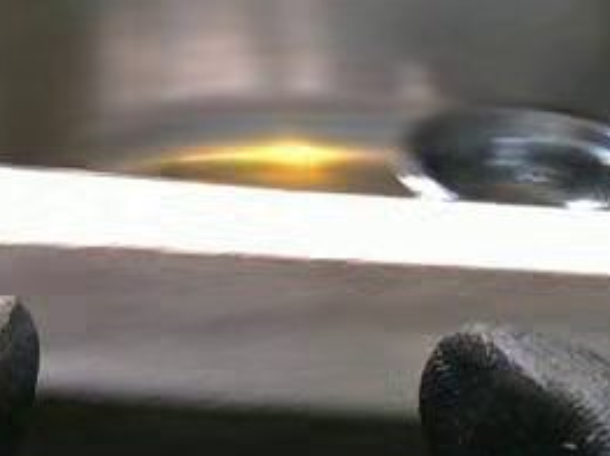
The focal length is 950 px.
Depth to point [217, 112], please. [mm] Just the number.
625

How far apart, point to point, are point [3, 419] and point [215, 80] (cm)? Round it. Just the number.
55

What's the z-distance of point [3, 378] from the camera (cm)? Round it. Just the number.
9

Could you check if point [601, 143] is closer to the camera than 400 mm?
no

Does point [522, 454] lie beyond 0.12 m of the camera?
no

